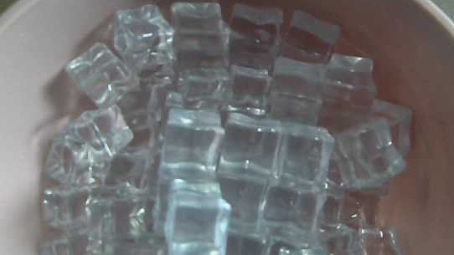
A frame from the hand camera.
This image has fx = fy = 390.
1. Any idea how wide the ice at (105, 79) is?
2.0 centimetres
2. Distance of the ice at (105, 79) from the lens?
15.9 centimetres
